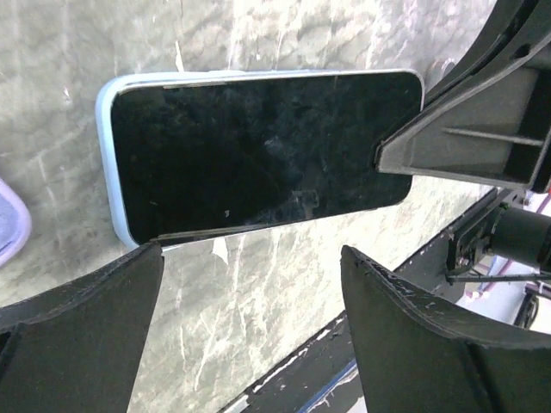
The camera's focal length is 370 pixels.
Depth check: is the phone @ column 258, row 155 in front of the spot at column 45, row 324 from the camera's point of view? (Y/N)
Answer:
N.
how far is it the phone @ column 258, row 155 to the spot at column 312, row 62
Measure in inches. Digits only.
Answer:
3.0
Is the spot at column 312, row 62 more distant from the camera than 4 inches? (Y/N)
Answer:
Y.
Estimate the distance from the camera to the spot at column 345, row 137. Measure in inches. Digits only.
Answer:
7.2
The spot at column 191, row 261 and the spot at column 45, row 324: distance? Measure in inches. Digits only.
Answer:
4.9
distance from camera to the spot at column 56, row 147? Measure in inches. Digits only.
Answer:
5.4
